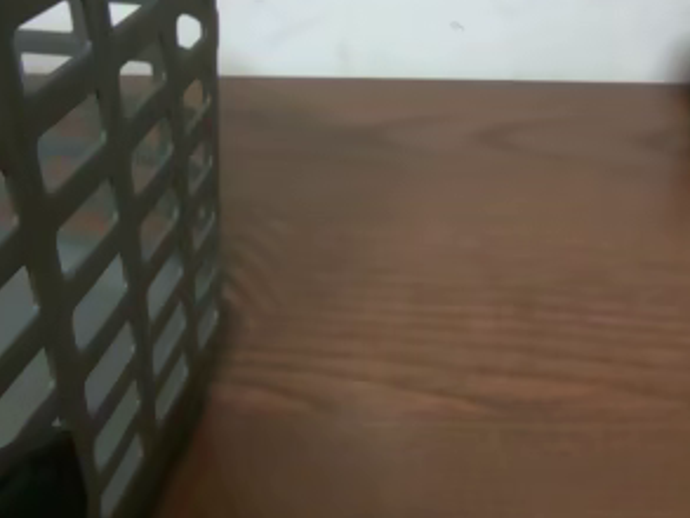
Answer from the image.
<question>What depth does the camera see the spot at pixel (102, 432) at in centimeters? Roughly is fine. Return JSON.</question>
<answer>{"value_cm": 23}</answer>
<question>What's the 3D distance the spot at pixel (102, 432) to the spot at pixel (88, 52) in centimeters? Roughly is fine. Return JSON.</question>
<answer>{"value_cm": 11}</answer>
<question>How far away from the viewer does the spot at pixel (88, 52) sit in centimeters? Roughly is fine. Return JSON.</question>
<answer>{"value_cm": 18}</answer>
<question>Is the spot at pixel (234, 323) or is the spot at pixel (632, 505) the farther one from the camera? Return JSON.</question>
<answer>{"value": "spot at pixel (234, 323)"}</answer>
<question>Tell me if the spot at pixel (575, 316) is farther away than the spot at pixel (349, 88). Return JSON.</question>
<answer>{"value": false}</answer>
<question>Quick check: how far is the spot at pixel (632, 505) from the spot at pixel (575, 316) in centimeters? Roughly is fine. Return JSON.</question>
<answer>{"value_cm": 10}</answer>
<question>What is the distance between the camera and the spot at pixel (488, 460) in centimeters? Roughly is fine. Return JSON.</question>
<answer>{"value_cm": 29}</answer>
